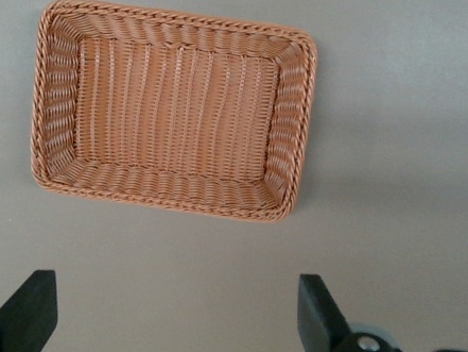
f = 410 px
[request] How wide is the brown basket from the gripper's point of view in millimetres?
[reply] 243
[request] Length of the brown basket (longest side) in millimetres?
[reply] 343
[request] the depth at the brown basket in millimetres?
[reply] 570
